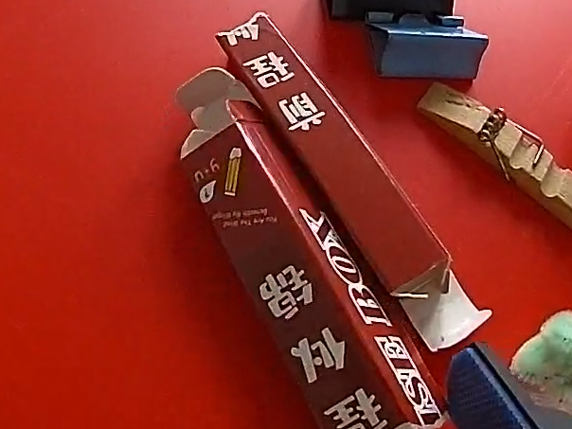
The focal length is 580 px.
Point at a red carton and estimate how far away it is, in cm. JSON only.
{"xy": [354, 364], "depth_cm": 10.5}
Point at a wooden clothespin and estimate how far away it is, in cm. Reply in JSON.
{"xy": [502, 142], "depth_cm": 14.0}
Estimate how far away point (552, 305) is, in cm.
12.7
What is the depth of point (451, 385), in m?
0.11
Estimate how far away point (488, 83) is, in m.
0.16
